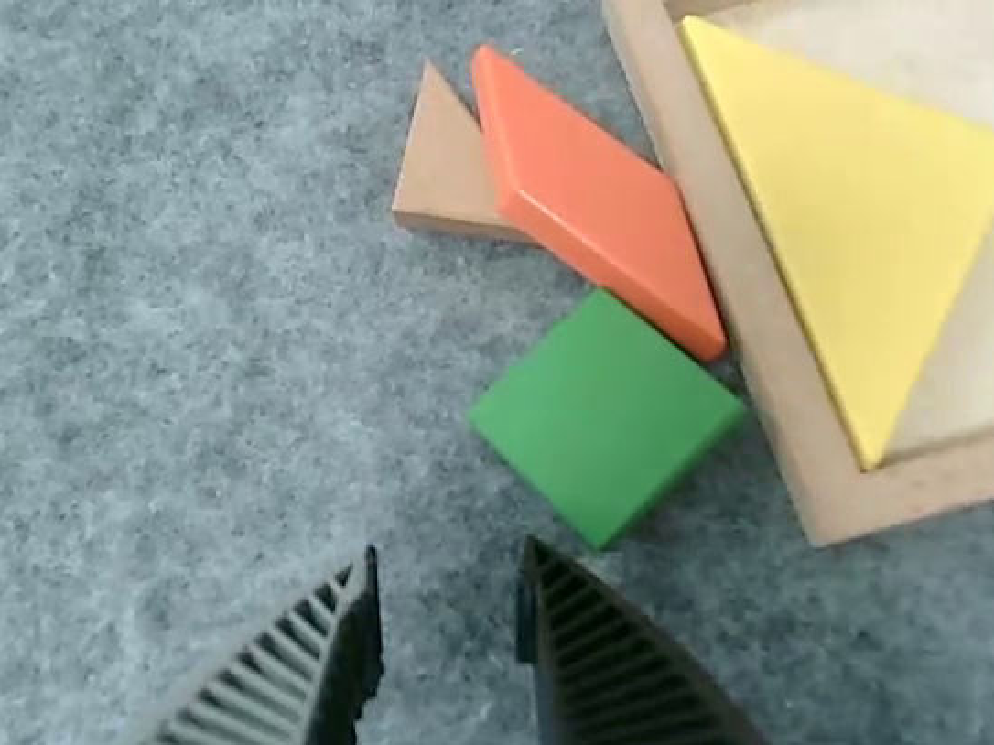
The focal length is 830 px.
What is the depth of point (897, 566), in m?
0.14
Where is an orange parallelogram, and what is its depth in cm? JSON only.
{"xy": [592, 198], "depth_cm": 14.6}
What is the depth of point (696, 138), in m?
0.15
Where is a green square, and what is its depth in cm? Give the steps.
Location: (608, 416)
Opposite edges: (532, 487), (674, 345)
Apparent size = sqrt((674 - 532)^2 + (487 - 345)^2) = 201 px
True size: about 3.3 cm
Distance = focal length * true size / apparent size = 830 * 3.3 / 201 = 13.6 cm
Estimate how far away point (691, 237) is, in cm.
14.6
